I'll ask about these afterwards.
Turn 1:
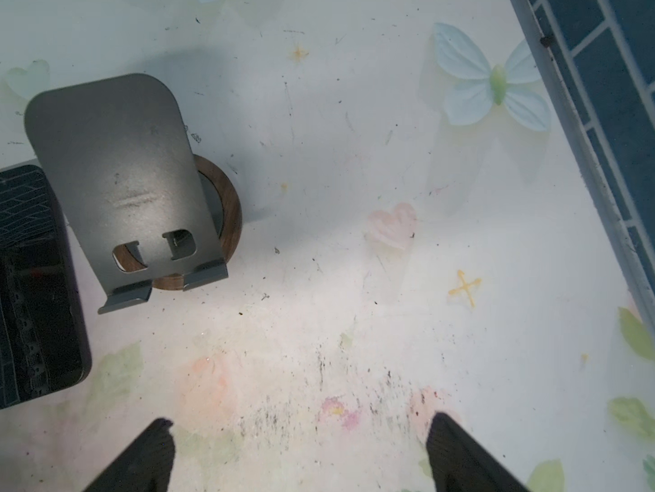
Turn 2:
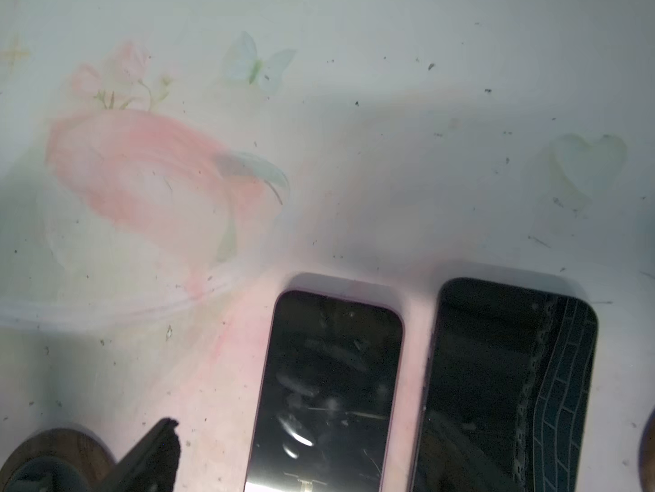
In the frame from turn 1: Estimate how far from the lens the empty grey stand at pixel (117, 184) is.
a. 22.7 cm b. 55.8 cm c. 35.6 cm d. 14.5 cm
d.

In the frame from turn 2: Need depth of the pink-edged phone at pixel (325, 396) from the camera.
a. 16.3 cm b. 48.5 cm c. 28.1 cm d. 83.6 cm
a.

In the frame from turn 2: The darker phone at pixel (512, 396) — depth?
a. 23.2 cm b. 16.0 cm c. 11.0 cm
b.

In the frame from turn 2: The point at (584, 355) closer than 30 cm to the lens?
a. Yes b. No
a.

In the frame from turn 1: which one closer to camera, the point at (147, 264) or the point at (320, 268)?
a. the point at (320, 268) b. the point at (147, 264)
b.

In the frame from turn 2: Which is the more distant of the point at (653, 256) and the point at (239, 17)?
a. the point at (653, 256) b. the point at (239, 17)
b.

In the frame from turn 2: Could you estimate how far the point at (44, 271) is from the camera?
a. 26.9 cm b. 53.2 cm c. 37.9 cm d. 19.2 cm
d.

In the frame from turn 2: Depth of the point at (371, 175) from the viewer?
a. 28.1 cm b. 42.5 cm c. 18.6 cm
c.

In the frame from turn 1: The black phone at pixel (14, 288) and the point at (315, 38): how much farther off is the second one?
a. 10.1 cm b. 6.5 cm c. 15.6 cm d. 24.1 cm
b.

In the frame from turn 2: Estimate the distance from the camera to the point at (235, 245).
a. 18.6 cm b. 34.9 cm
a.

